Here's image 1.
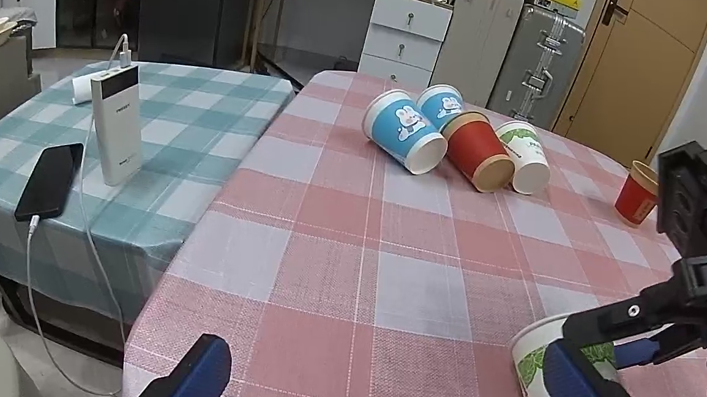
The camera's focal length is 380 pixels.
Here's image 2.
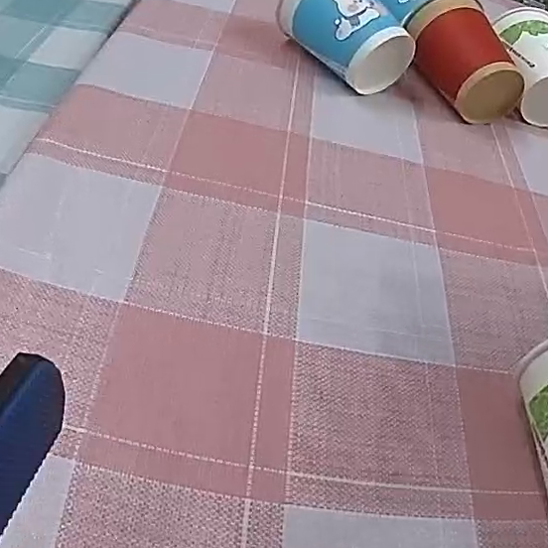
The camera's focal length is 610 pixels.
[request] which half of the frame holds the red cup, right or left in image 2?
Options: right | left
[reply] right
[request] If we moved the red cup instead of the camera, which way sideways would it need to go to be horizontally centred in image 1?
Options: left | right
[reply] left
